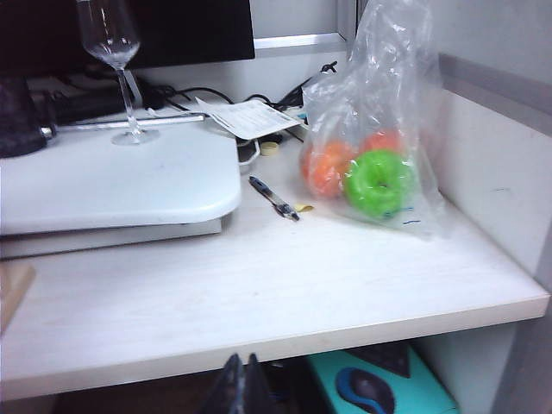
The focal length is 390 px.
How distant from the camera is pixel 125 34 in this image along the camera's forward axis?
543 mm

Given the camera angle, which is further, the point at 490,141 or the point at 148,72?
the point at 148,72

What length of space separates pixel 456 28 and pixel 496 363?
0.39 m

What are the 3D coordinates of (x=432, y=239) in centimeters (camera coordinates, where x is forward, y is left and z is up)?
(43.5, -16.7, -3.7)

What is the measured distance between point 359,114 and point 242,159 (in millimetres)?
223

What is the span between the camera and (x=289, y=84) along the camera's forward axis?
82.1 centimetres

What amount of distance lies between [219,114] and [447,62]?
1.114 feet

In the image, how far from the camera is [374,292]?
366 millimetres

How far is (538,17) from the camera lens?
34.1 centimetres

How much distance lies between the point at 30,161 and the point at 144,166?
0.578 feet

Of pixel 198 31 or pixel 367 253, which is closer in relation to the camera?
pixel 367 253

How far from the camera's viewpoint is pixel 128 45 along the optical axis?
0.55m

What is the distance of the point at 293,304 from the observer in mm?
358

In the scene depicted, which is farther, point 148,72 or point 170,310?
point 148,72

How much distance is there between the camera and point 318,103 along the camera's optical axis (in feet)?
1.45

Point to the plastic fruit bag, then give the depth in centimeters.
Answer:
[376,129], 44.4 centimeters

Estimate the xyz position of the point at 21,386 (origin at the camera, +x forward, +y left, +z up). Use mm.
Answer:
(309, 204, -143)

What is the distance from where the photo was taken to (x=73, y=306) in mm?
371
